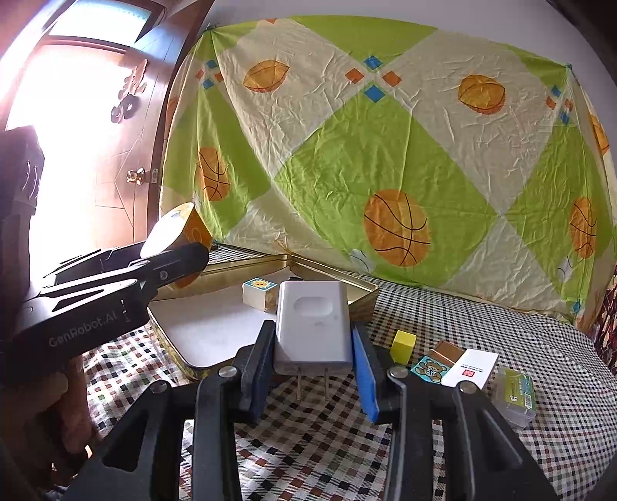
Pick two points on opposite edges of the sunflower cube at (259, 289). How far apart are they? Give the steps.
Actual size ≈ 4.4 cm
Endpoints: (256, 309), (262, 279)
Size in the image = √((262 - 256)² + (309 - 279)²) = 31 px
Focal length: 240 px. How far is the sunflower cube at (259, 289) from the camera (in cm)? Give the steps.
Distance from the camera = focal length × actual size / size in the image = 240 × 4.4 / 31 = 34.1 cm
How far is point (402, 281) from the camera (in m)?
0.518
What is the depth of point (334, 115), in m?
0.467
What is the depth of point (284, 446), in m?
0.128
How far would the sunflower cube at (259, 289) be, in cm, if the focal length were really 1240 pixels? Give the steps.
Distance from the camera = focal length × actual size / size in the image = 1240 × 4.4 / 31 = 176.0 cm
